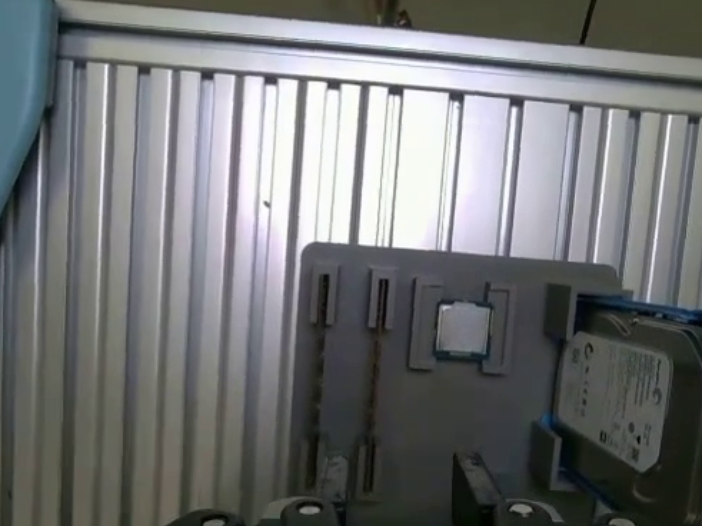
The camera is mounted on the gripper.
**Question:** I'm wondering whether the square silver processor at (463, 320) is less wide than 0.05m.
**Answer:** Yes.

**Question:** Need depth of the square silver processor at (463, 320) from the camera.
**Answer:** About 13.9in.

